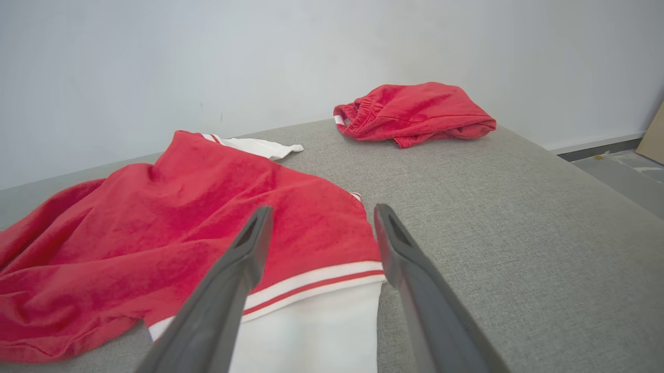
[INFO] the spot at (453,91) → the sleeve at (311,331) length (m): 0.37
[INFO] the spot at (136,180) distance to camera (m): 0.24
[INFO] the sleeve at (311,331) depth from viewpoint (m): 0.16
